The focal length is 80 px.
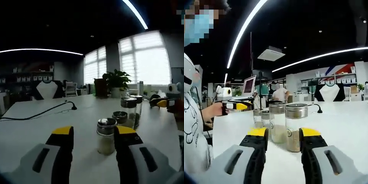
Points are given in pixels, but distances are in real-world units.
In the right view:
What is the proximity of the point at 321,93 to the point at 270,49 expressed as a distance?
2554 millimetres

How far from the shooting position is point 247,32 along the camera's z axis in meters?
1.970

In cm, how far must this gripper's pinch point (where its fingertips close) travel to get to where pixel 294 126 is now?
4.7

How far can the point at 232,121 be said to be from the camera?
427mm

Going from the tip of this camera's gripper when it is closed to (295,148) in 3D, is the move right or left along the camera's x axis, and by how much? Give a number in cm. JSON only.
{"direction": "right", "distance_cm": 2.3}

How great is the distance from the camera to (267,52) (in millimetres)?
2982

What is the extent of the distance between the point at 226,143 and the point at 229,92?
26.4cm

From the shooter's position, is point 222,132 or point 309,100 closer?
point 222,132

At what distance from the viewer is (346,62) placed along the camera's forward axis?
3.345 metres

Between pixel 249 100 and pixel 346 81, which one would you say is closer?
pixel 249 100

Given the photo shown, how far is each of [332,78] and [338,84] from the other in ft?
13.621

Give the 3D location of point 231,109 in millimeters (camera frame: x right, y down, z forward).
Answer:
(-214, 83, 342)

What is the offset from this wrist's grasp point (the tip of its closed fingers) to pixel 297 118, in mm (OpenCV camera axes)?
(22, 2, 38)

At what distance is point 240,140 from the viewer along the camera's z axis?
22.5 cm

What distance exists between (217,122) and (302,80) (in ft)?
17.762

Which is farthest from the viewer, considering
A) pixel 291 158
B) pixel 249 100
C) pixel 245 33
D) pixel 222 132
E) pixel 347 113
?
pixel 245 33

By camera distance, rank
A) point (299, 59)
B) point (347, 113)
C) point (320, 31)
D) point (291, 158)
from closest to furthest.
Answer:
point (291, 158), point (347, 113), point (320, 31), point (299, 59)

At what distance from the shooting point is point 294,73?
5.689 m

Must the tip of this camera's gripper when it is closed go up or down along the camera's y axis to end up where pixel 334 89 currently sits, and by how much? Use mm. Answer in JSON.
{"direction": "up", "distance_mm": 85}

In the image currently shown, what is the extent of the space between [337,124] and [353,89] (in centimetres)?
274.0

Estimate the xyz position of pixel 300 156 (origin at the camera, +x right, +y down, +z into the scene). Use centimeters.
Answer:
(5.3, 15.6, 14.2)

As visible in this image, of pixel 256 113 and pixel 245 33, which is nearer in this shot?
pixel 256 113

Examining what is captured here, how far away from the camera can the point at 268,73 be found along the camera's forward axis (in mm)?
2394

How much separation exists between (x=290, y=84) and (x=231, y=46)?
14.766 ft

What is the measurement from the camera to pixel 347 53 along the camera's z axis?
276.7cm

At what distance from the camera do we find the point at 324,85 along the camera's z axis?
3.583 feet

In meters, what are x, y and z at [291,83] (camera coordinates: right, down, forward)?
(1.082, -0.622, 5.731)
